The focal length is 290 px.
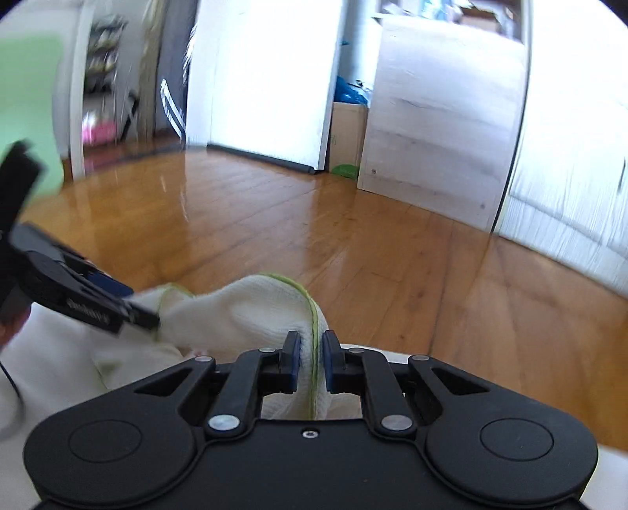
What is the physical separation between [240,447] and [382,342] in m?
0.262

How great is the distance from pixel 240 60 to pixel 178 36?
92.4 cm

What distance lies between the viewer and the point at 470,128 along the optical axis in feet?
2.161

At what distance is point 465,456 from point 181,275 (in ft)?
1.211

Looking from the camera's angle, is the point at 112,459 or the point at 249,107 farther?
the point at 249,107

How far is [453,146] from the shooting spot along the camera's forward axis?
2.312ft

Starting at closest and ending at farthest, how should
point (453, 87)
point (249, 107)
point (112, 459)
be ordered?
point (112, 459) < point (453, 87) < point (249, 107)

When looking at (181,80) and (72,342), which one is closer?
(72,342)

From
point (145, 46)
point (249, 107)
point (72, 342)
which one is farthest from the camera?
point (145, 46)

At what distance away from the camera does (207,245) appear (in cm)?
42.9

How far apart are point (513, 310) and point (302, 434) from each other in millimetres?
444

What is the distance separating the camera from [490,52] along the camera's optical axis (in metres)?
0.521

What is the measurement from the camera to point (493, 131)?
0.625m

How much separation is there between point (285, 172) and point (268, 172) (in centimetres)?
6.0

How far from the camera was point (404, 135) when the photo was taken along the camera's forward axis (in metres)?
0.766

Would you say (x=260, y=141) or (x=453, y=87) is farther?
(x=260, y=141)

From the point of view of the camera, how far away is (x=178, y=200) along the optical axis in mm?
594

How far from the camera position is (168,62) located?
1494 millimetres

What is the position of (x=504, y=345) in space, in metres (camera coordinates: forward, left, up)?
(0.297, -0.246, -0.092)

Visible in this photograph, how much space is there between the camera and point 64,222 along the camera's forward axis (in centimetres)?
44.9

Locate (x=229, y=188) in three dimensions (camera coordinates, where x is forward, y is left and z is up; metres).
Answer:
(0.690, 0.195, 0.204)

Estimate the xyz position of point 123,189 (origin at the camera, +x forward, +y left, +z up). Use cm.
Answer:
(63.7, 48.3, 21.4)

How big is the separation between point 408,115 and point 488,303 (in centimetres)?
61.5
